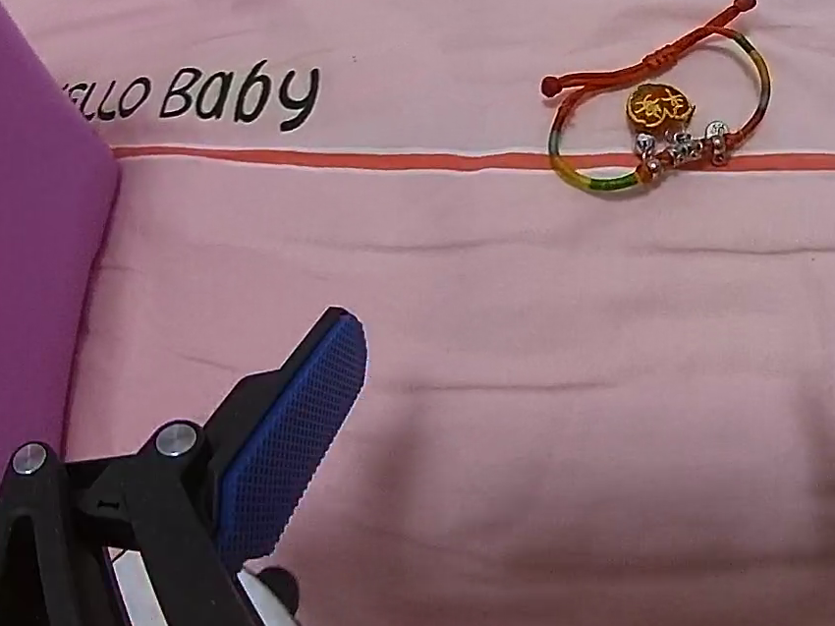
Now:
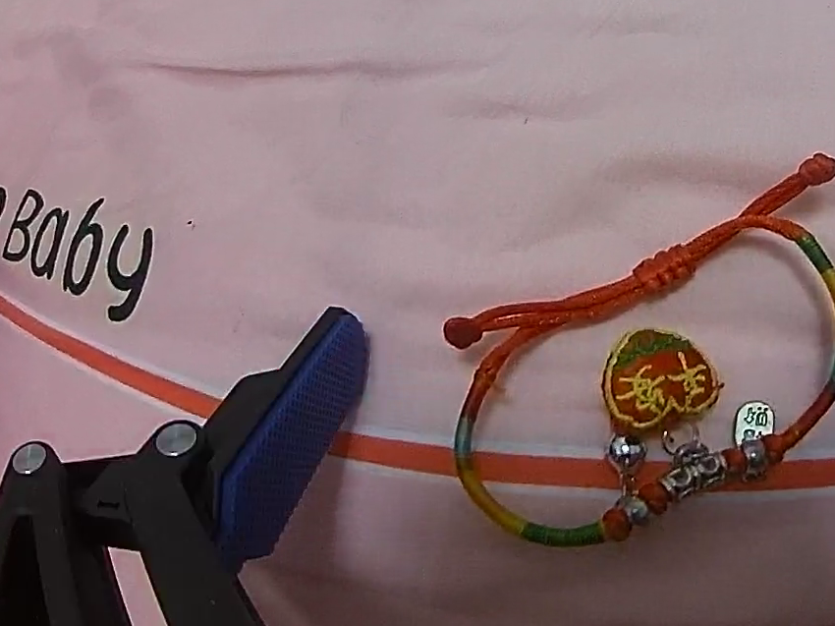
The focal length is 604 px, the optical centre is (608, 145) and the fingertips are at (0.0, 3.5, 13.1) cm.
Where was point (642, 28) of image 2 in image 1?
out of view
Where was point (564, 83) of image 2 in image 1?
out of view
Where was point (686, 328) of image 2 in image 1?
[674, 83]
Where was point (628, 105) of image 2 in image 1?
out of view
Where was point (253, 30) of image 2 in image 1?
out of view
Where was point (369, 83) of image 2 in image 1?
out of view
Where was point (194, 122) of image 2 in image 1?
[340, 5]
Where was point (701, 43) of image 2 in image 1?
out of view
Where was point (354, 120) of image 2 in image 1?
out of view
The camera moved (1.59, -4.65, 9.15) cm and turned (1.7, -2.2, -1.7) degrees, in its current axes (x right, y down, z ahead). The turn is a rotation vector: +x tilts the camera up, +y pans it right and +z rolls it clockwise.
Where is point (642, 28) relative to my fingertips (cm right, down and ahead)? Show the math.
Match in image 1: out of view, so can't triangulate
Estimated depth ≈ 15.1 cm
Right of the camera = (x - centre x) × depth / focal length = (642 - 608) × 15.1 / 604 = 0.8 cm
Down from the camera = (y - centre y) × depth / focal length = (28 - 145) × 15.1 / 604 = -2.9 cm
Offset = (right, down, depth) - fingertips = (0.8, -2.9, 15.1) - (0.0, 3.5, 13.1) = (0.8, -6.4, 2.0) cm
Between the fingers? no
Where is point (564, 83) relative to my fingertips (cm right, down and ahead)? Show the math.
Match in image 1: out of view, so can't triangulate
Estimated depth ≈ 14.2 cm
Right of the camera = (x - centre x) × depth / focal length = (564 - 608) × 14.2 / 604 = -1.0 cm
Down from the camera = (y - centre y) × depth / focal length = (83 - 145) × 14.2 / 604 = -1.5 cm
Offset = (right, down, depth) - fingertips = (-1.0, -1.5, 14.2) - (0.0, 3.5, 13.1) = (-1.0, -5.0, 1.1) cm
Between the fingers? no
